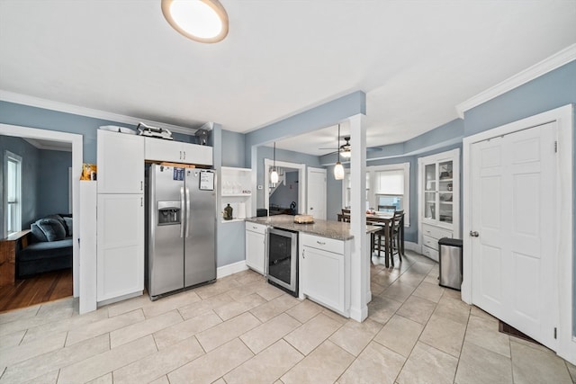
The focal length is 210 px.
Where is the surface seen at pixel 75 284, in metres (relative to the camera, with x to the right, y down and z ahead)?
(-2.80, 1.22, 2.80)

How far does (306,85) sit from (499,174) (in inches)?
89.7

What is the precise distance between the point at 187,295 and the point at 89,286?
42.5 inches

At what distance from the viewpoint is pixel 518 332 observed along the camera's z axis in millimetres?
2102

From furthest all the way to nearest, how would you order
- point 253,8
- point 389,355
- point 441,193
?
point 441,193 > point 389,355 > point 253,8

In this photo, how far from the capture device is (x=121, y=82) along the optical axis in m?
2.17

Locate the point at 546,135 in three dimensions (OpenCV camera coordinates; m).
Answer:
(2.29, -0.50, 1.88)

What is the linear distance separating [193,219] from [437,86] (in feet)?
11.3

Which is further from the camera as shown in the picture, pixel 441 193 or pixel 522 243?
pixel 441 193

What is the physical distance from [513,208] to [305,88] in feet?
8.07

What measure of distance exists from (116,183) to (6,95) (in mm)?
1422

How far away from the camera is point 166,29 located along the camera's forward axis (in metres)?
1.46

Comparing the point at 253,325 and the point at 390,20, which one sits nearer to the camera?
the point at 390,20

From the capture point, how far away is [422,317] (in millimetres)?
2379

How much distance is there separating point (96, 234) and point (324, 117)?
123 inches

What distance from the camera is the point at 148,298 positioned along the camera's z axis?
2818mm

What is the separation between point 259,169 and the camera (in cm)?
484

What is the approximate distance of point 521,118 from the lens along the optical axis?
82.1 inches

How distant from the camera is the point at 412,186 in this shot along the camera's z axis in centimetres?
505

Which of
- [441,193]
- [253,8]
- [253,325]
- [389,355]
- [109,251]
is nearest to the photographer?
[253,8]

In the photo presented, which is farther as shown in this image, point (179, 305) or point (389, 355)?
point (179, 305)

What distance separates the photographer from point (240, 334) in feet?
6.89

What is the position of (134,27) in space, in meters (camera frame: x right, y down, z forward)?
(-1.04, -1.12, 1.45)
